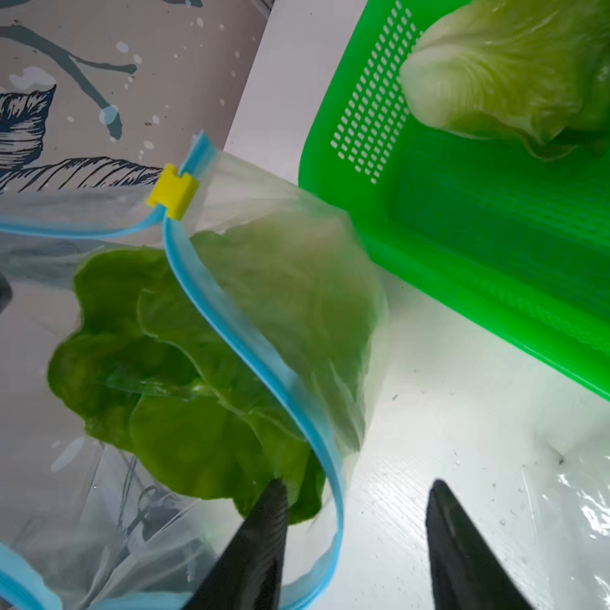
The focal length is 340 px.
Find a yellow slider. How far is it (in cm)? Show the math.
Position in the image: (173, 191)
Edges: (156, 183), (190, 201)
Size in the image = sqrt((190 - 156)^2 + (201 - 183)^2) = 38 px
Real size ≈ 1.1 cm
Distance from the camera = focal length * real size / size in the image = 340 * 1.1 / 38 = 9.8 cm
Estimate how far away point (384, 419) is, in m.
0.340
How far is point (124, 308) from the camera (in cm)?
13.0
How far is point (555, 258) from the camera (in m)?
0.277
